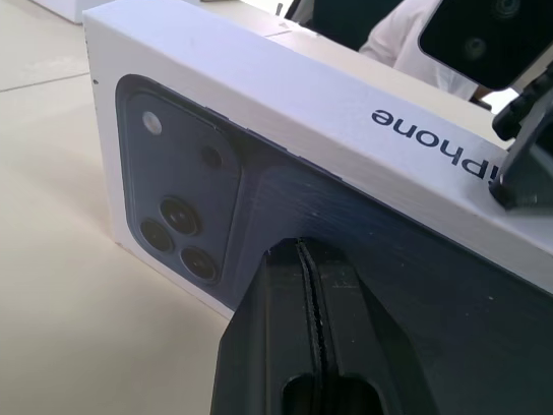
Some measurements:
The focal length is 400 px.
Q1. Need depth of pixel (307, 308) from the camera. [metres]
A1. Roughly 0.067 metres.

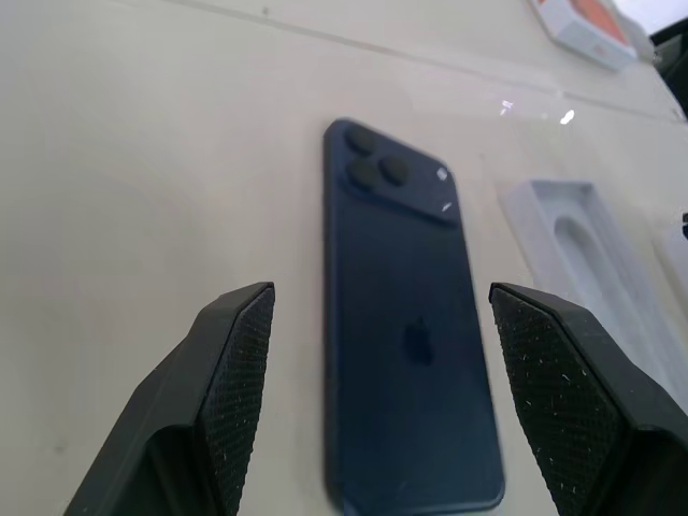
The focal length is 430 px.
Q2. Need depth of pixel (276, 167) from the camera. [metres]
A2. Roughly 0.171 metres.

